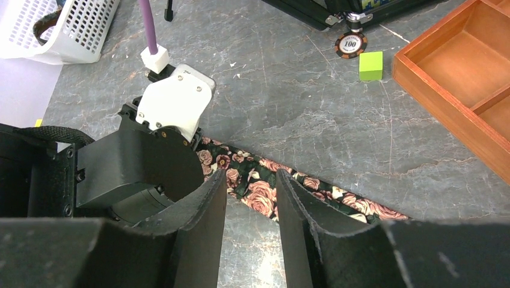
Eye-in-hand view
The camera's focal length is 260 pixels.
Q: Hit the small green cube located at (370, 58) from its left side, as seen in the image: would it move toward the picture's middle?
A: no
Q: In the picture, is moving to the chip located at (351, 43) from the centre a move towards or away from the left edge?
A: away from
